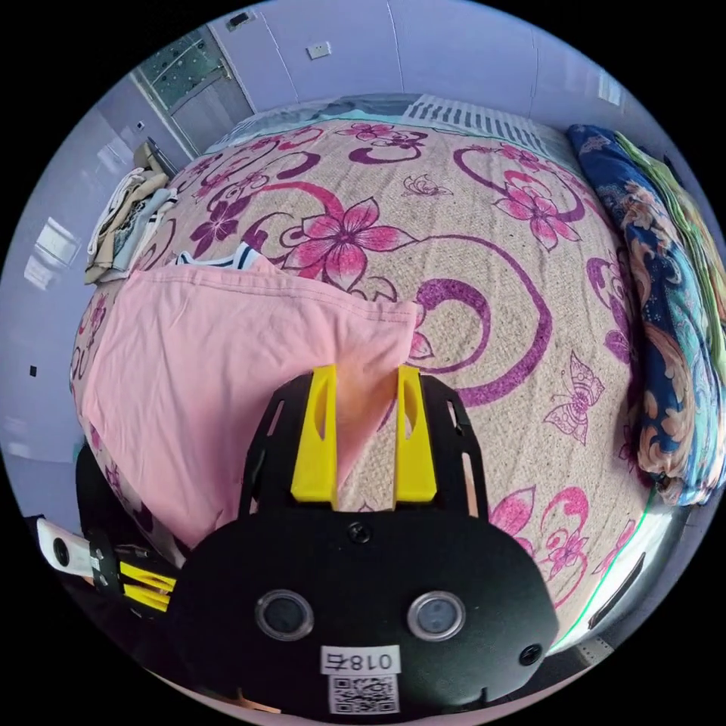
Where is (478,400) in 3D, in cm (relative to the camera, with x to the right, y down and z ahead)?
(9.1, 2.4, 15.7)

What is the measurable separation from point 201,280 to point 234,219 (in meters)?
0.13

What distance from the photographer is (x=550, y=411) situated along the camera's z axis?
0.15 m

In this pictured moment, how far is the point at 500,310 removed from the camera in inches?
6.43

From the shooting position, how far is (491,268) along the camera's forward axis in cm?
17.2

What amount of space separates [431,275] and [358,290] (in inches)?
2.60

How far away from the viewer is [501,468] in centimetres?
14.1

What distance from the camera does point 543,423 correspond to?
0.14 metres

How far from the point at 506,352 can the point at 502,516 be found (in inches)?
5.50

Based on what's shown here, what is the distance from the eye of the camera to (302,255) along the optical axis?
0.669 ft

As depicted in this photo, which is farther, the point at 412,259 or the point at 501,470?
the point at 412,259

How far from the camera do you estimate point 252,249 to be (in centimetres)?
19.9

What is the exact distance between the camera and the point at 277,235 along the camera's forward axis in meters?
0.22

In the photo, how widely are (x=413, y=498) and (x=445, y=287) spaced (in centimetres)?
16.7

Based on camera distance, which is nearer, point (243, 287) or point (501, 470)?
point (501, 470)

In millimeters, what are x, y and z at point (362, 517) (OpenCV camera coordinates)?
(-1, 38, 48)

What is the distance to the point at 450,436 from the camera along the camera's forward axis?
0.08m

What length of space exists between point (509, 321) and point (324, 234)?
211 mm

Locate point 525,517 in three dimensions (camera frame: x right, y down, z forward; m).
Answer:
(0.137, 0.126, 0.125)

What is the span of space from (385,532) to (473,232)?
258 mm
